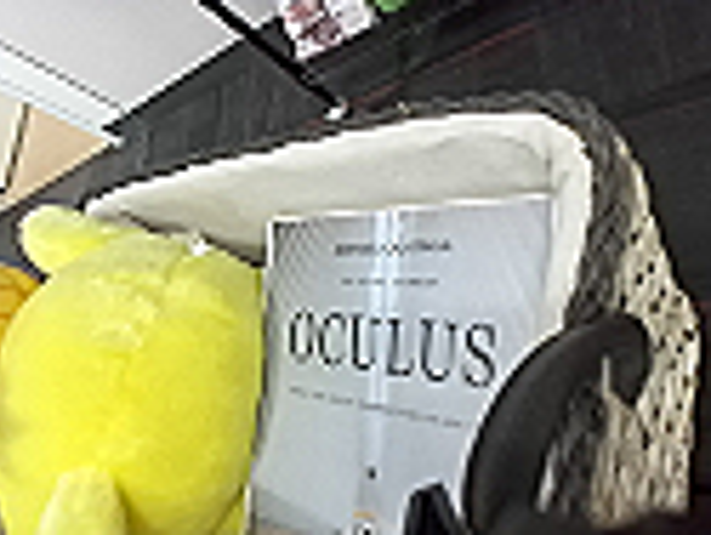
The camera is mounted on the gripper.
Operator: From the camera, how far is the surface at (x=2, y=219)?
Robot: 275.2 centimetres.
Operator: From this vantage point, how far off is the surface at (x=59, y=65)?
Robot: 183.8 centimetres.
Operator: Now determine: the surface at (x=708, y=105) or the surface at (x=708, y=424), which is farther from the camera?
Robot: The surface at (x=708, y=105).
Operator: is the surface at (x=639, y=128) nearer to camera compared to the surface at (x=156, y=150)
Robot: Yes.
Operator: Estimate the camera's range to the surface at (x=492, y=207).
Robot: 21.7 centimetres.
